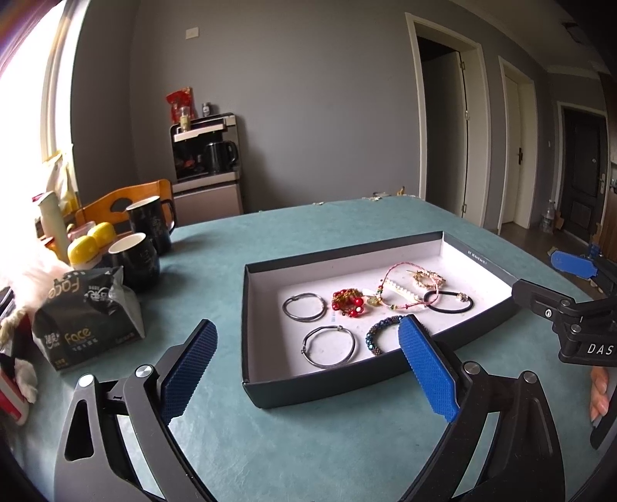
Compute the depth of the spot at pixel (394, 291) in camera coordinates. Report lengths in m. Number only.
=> 0.273
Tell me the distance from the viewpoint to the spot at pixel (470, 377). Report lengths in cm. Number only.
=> 5.8
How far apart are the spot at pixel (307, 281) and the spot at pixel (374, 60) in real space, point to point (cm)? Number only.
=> 166.6
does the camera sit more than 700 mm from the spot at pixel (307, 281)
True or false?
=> false
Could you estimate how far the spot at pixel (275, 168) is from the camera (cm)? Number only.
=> 140.2
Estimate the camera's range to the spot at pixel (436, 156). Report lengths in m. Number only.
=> 2.052
